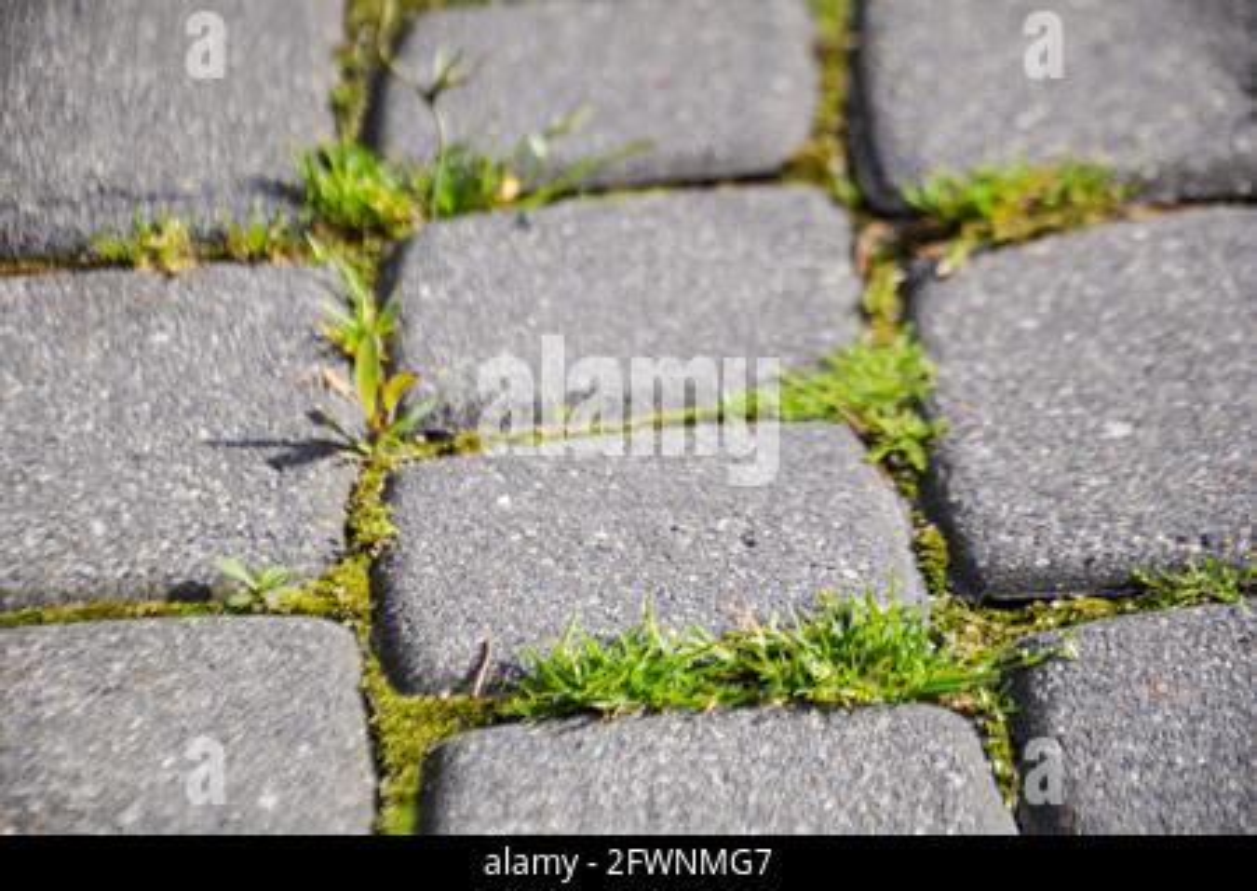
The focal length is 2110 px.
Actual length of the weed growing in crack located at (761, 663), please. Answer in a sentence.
Physically, the weed growing in crack located at (761, 663) is about 11.7 centimeters in length.
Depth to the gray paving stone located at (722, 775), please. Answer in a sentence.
The distance between the camera and the gray paving stone located at (722, 775) comes out to 44.5 centimeters.
